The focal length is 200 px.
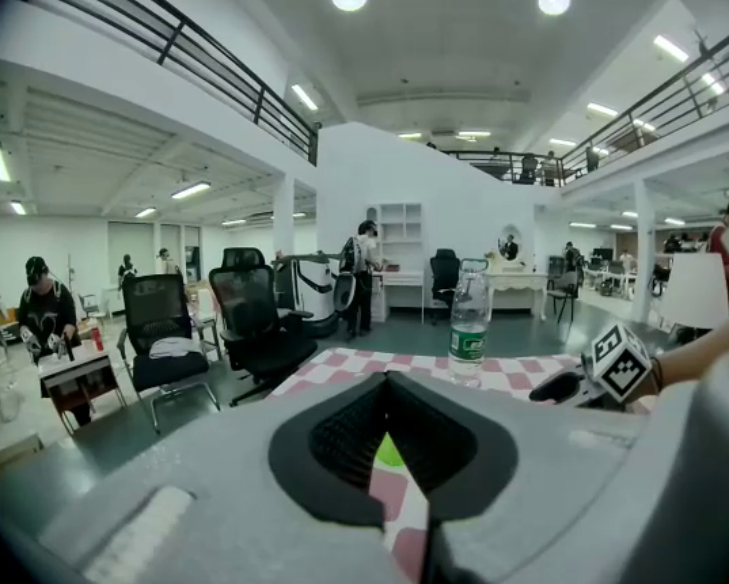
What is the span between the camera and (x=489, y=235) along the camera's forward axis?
9.683 feet

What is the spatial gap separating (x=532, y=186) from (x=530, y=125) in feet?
9.094

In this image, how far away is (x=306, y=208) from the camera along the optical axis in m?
5.519

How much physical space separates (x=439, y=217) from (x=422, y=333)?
187.9 centimetres

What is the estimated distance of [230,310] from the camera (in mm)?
1361

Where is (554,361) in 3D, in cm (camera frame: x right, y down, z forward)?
(60.5, 24.6, 49.9)

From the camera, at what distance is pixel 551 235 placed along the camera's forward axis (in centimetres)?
429.2

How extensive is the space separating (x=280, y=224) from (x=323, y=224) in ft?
3.014

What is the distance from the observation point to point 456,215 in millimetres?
3019

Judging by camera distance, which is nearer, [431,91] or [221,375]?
[221,375]

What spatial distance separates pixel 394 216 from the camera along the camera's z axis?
320.9 centimetres

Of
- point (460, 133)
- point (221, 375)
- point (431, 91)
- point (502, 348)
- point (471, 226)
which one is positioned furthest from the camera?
point (460, 133)

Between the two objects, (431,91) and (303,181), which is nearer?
(303,181)

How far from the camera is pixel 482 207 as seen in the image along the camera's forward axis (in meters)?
2.894

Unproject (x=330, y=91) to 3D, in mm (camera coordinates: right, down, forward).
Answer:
(-921, -4639, 3533)

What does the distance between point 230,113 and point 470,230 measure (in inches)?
146.84

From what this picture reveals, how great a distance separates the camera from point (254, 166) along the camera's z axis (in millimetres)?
2510
